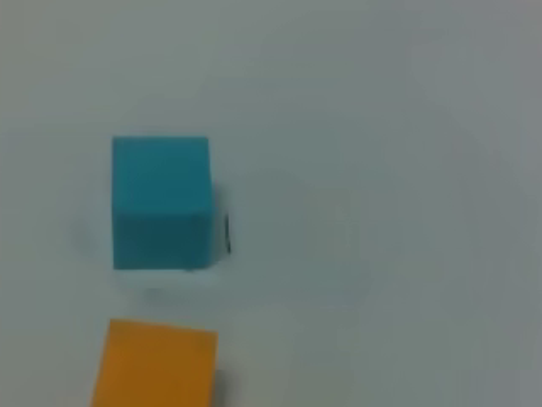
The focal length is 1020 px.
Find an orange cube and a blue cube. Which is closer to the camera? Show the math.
Orange cube: at (154, 397), depth ~ 35.5 cm
Blue cube: at (161, 199), depth ~ 40.8 cm
Comparison: 35.5 < 40.8
Answer: orange cube
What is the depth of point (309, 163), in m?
0.476
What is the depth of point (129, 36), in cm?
52.0
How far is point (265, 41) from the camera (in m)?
0.525
